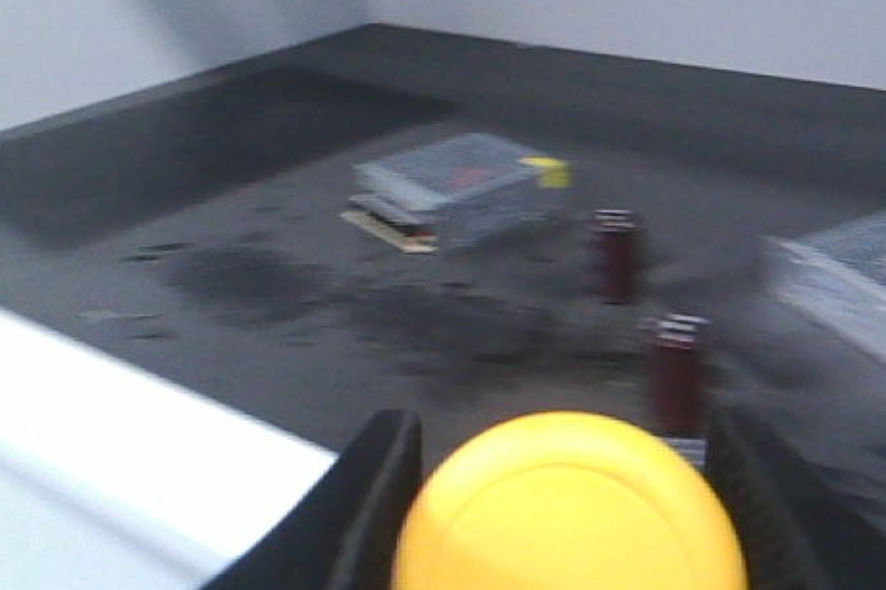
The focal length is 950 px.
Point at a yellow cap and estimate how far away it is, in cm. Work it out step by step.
Position in the image: (571, 589)
Edge pixels: (395, 573), (744, 573)
Size in the image = 744 - 395 = 349 px
True size ≈ 3.5 cm
Distance from the camera = focal length * true size / size in the image = 950 * 3.5 / 349 = 9.5 cm
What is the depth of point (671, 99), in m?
0.959
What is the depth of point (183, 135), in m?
0.873
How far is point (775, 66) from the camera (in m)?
1.029
